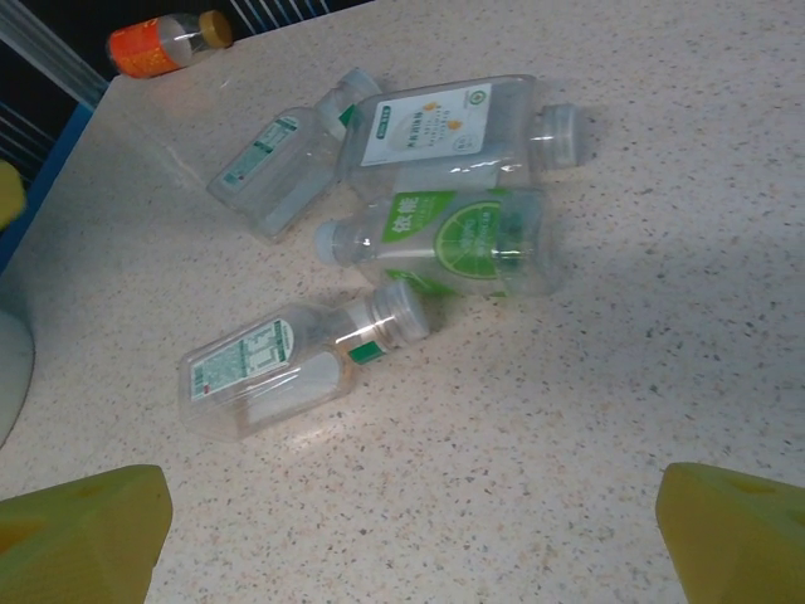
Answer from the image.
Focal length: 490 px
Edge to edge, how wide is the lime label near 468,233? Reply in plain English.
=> Somewhere near 3.5 centimetres.
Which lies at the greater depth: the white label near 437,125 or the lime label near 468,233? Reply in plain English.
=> The white label.
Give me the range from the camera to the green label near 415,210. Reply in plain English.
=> Around 30.2 centimetres.
